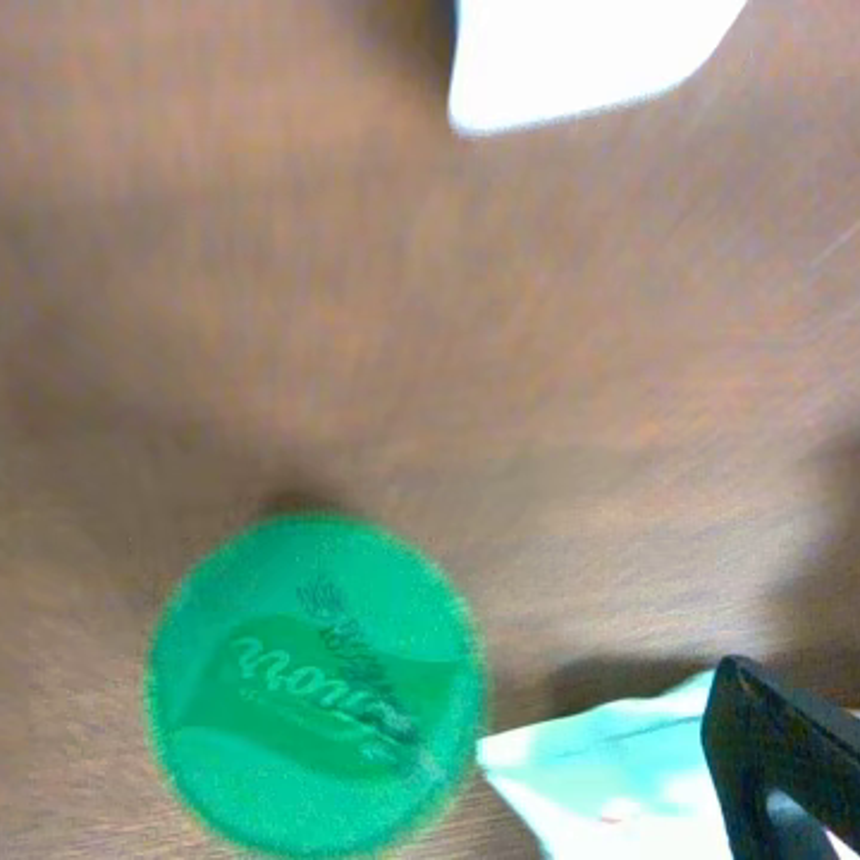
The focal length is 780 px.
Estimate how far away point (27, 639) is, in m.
0.21
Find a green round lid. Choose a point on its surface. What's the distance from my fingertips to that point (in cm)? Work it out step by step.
Where the fingertips would meet: pixel (328, 705), depth ≈ 9.5 cm
Green round lid: pixel (316, 660), depth ≈ 13.2 cm
Forward = object depth − fingertip depth = 13.2 − 9.5 = 3.7 cm
Right of the fingertips ≈ -0.2 cm
Down from the fingertips ≈ 0.5 cm
Total distance = √(forward² + right² + down²) = √(3.7² + (-0.2)² + 0.5²) = 3.7 cm
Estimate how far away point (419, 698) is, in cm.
13.2
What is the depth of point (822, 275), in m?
0.23
